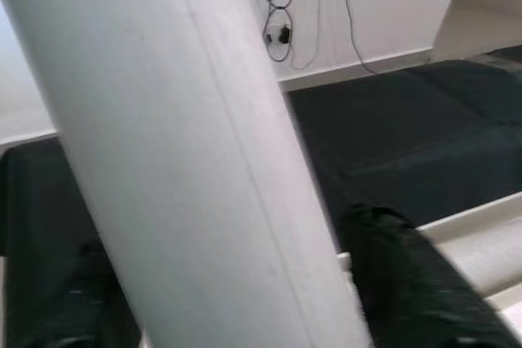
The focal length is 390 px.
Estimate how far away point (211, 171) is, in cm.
5.4
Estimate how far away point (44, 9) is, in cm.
5.6
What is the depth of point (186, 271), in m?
0.056
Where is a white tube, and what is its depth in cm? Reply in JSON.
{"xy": [144, 47], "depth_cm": 5.4}
